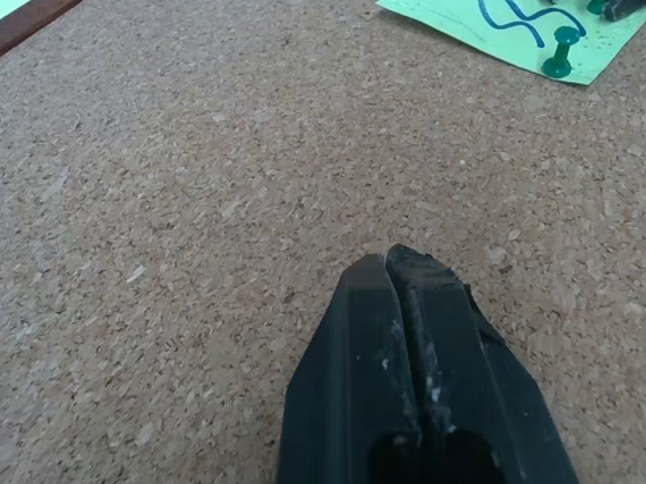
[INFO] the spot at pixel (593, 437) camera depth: 8.2cm
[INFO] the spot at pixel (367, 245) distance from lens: 11.1cm
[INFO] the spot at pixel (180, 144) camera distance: 13.9cm
